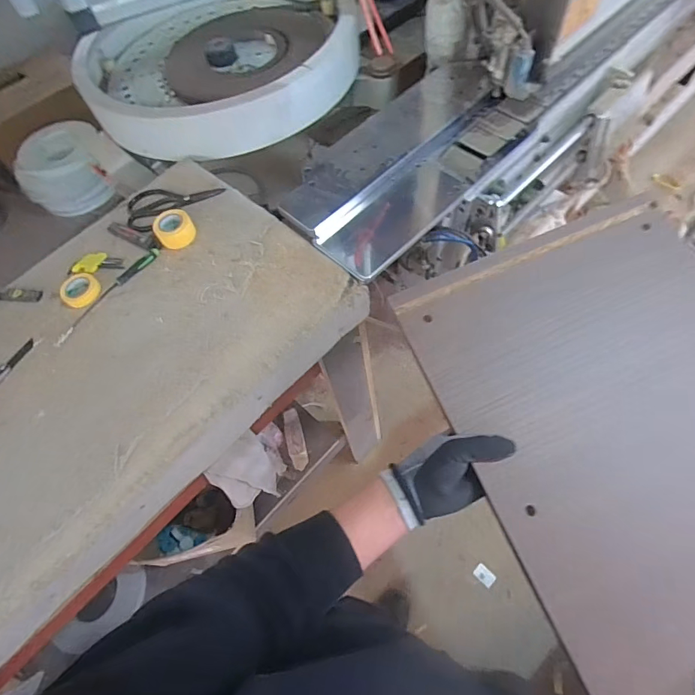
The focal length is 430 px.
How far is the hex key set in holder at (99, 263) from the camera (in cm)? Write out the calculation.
Opposite edges: (68, 269), (123, 263)
Actual size ≈ 10.2 cm
Apparent size = sqrt((123 - 68)^2 + (269 - 263)^2) = 55 px
Depth = focal length * actual size / apparent size = 430 * 10.2 / 55 = 79.7 cm
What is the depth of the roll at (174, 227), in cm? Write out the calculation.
Opposite edges: (152, 230), (196, 230)
Actual size ≈ 8.1 cm
Apparent size = 196 - 152 = 44 px
Depth = focal length * actual size / apparent size = 430 * 8.1 / 44 = 79.2 cm
